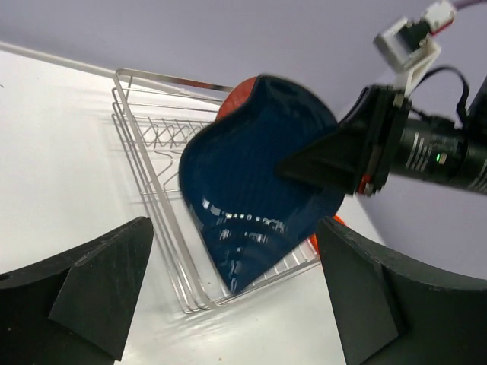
I need to move sideways to line up with the blue plate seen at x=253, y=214, and the move is 0.5 inches to the right.
Along the gripper's pointing direction, the blue plate lies ahead of the fingertips by 3.2 inches.
